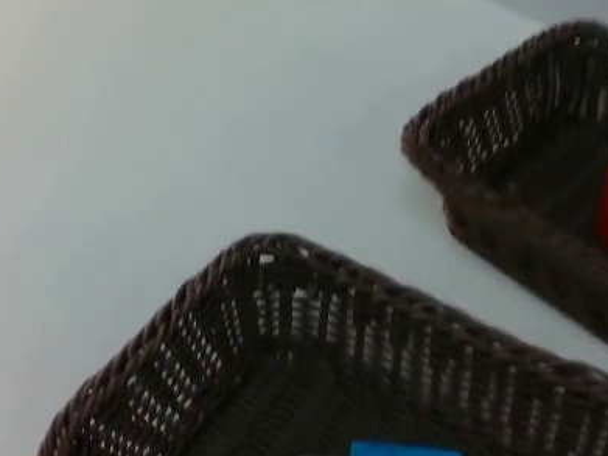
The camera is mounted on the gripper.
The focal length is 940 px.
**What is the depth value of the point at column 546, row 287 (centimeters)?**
Its depth is about 54.1 cm.

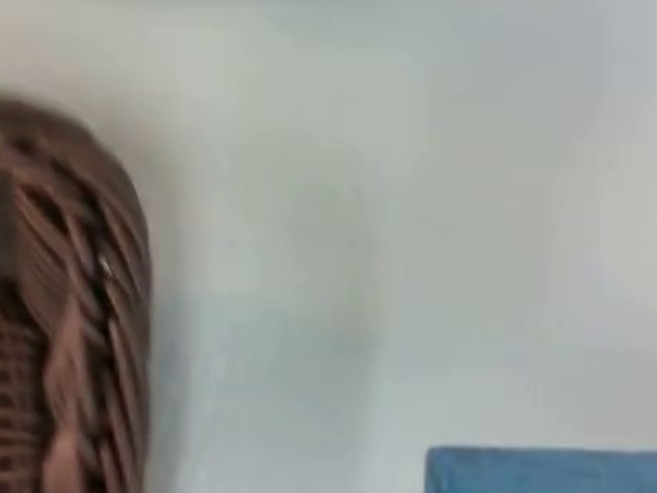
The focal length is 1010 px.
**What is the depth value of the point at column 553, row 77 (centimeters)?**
Its depth is about 28.0 cm.

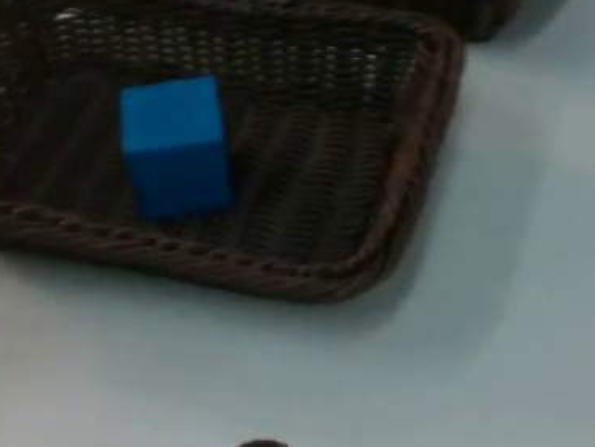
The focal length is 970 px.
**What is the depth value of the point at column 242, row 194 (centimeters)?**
Its depth is about 52.5 cm.

